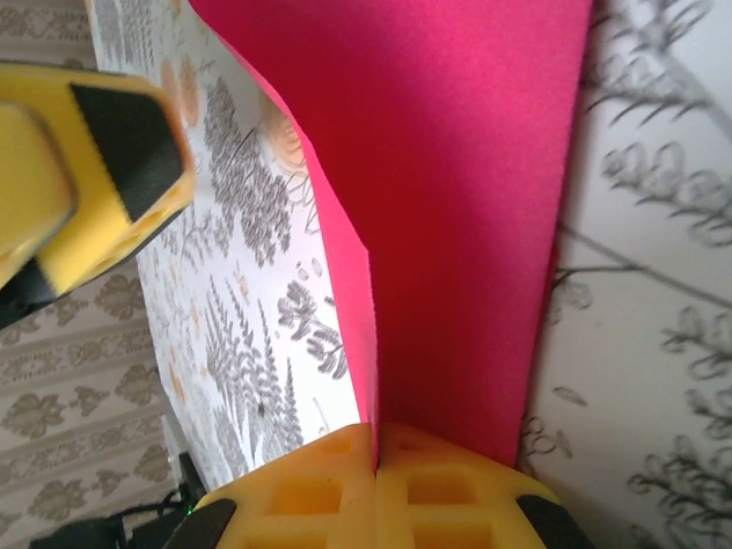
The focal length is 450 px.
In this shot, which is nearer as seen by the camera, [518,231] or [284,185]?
[518,231]

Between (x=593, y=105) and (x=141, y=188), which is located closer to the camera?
(x=593, y=105)

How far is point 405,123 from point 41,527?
845 millimetres

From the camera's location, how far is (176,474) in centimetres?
54.9

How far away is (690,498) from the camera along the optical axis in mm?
51

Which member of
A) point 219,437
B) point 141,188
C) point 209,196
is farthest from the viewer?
point 219,437

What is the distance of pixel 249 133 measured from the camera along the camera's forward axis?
146 millimetres

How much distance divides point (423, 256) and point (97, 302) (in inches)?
26.89

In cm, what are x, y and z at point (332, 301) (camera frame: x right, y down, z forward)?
(-0.9, 0.7, 11.9)

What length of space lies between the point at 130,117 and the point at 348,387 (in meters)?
0.081

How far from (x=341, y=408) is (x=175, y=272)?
0.242 m

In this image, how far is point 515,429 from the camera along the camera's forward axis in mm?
71

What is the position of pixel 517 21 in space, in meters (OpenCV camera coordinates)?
(0.018, -0.030, 0.054)

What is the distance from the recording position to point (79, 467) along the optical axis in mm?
663

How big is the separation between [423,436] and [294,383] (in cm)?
8.5

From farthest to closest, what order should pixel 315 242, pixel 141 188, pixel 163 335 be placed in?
1. pixel 163 335
2. pixel 315 242
3. pixel 141 188

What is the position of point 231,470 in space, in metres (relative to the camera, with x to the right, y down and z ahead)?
(-0.090, 0.131, 0.301)

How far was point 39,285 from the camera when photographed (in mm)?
119

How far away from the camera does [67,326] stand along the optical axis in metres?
0.620

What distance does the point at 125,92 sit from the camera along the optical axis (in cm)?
8.6

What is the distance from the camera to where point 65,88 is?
0.291 ft

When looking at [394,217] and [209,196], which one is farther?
[209,196]

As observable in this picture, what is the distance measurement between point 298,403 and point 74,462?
2.240ft
